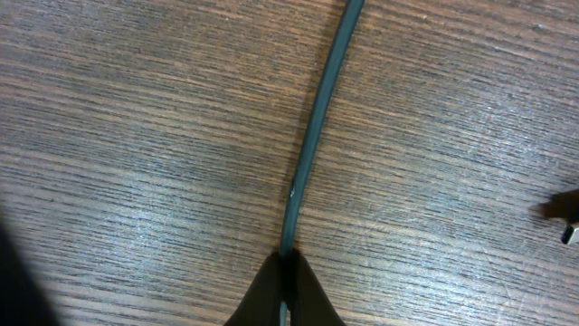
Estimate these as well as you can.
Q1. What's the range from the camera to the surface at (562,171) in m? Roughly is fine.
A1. 0.08m

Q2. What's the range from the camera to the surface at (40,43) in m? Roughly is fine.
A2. 0.08m

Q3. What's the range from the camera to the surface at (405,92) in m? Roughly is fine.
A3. 0.08m

